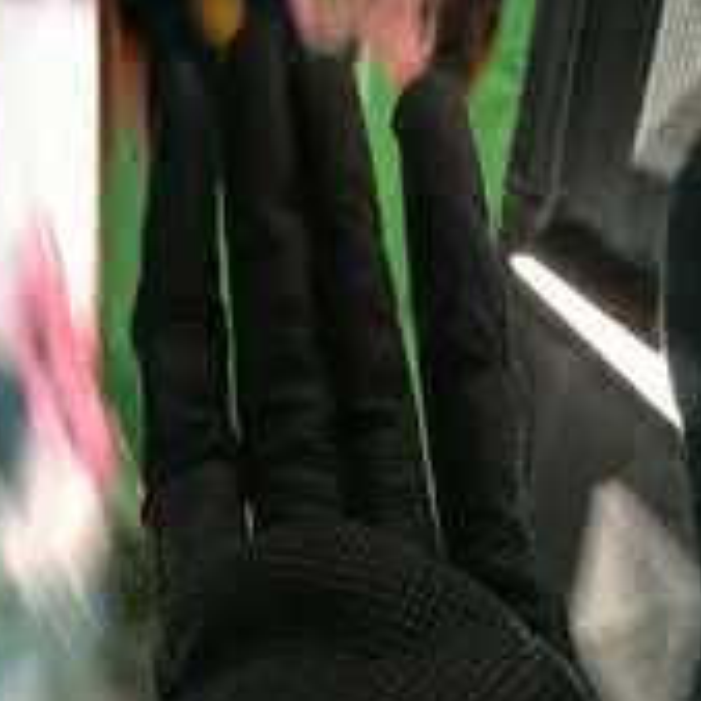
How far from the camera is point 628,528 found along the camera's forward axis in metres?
2.13

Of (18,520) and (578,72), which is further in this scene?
(578,72)

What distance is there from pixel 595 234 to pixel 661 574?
0.93 meters

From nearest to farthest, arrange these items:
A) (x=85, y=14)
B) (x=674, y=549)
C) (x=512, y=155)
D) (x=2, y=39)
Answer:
(x=2, y=39) → (x=85, y=14) → (x=674, y=549) → (x=512, y=155)

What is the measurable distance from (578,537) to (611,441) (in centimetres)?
33.3

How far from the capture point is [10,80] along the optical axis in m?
0.23

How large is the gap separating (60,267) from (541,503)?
2.64 m

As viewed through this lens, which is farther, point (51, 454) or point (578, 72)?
point (578, 72)

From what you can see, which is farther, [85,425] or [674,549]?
[674,549]

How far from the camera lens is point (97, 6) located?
1.211ft

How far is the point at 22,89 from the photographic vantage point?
9.81 inches

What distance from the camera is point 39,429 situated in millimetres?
312

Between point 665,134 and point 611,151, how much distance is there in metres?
0.36

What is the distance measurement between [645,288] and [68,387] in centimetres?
234.5

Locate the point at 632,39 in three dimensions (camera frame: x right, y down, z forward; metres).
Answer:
(1.320, -0.821, 2.184)

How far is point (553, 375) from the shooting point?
99.77 inches

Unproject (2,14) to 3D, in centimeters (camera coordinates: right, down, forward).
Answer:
(-17.1, -9.3, 22.2)

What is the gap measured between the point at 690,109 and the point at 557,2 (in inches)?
37.52

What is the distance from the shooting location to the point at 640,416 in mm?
2092

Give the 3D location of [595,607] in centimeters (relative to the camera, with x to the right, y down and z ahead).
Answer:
(116.7, 69.0, 227.3)

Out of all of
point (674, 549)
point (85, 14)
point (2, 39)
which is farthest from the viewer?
point (674, 549)

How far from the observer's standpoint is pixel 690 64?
1.85m

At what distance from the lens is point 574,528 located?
2388mm
